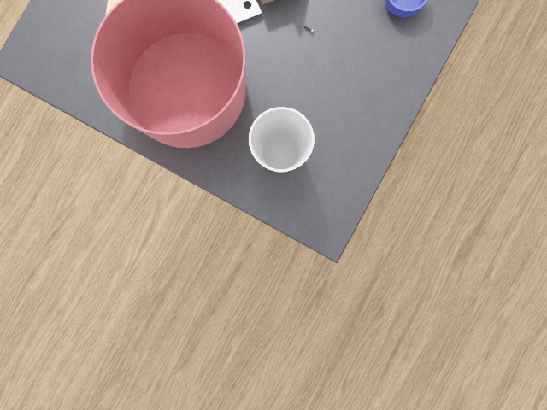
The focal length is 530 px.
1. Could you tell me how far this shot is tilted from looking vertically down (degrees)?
Around 4 degrees.
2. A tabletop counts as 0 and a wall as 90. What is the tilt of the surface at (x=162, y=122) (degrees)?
Around 0 degrees.
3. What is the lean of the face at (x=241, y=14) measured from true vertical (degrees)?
Around 89 degrees.
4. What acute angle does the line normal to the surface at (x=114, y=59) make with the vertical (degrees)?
Around 87 degrees.
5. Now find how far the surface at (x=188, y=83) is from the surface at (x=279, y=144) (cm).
Around 17.4 cm.
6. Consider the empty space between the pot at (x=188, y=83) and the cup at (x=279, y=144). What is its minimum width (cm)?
Around 3.5 cm.
